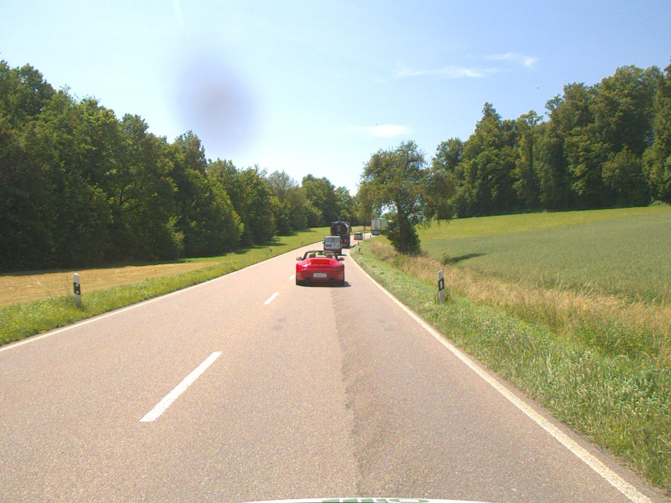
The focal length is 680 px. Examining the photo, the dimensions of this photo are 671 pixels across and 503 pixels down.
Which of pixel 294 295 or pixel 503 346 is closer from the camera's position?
pixel 503 346

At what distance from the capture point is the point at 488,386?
763 centimetres

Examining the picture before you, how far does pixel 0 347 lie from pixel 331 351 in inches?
215

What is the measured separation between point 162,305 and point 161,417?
41.7ft

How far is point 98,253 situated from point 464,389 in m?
77.0

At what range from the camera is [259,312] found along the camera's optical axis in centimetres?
1566

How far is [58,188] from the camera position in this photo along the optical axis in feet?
233

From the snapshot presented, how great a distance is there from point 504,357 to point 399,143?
5951 cm

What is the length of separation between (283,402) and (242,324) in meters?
6.57

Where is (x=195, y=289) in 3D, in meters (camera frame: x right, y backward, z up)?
(-5.03, -24.31, -1.31)

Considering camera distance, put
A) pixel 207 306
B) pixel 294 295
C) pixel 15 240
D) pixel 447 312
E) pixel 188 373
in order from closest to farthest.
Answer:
pixel 188 373 → pixel 447 312 → pixel 207 306 → pixel 294 295 → pixel 15 240

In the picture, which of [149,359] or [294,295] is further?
[294,295]

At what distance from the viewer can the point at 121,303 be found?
715 inches

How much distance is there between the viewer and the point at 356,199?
70514mm

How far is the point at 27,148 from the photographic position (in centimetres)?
6624

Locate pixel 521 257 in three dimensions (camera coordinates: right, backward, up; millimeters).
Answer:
(13643, -49688, -451)

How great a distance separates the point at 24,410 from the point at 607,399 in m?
5.51

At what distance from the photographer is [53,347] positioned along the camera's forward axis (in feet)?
35.4

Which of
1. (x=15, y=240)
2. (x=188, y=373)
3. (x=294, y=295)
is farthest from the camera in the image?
(x=15, y=240)

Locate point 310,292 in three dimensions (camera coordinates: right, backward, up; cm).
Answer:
(-83, -2225, -128)

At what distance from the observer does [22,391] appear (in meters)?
7.33

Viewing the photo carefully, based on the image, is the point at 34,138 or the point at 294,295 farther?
the point at 34,138

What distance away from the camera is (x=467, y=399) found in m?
7.00
